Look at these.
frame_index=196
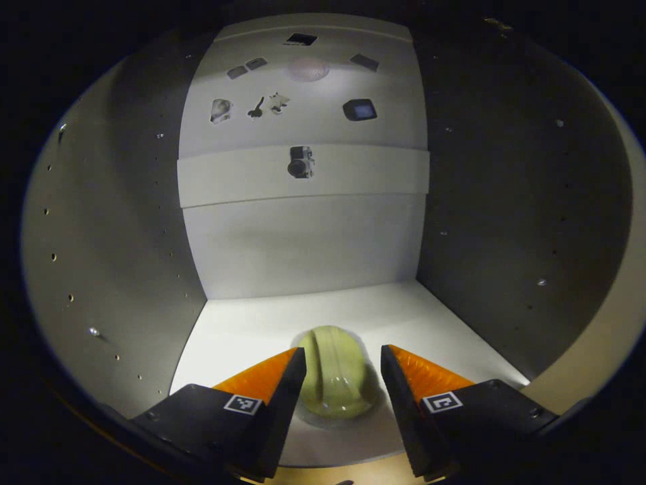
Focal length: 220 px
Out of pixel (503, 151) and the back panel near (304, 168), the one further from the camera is the back panel near (304, 168).
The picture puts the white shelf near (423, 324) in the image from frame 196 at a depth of 24.4 centimeters.
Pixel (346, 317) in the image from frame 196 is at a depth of 27.6 centimeters.
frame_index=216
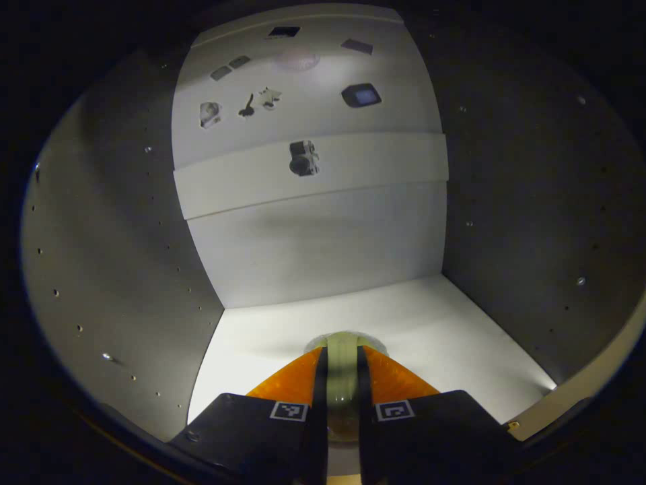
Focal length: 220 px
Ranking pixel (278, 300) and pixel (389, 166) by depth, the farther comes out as pixel (278, 300).
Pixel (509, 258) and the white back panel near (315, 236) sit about 23.7 centimeters from each other.
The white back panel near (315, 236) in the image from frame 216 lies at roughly 27.6 centimeters from the camera.
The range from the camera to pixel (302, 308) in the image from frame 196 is 30.0 centimeters.
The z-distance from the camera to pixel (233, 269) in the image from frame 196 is 30.2 centimeters.
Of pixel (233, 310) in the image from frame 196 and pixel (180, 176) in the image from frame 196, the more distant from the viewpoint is pixel (233, 310) in the image from frame 196.
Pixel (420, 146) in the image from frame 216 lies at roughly 23.0 centimeters from the camera.
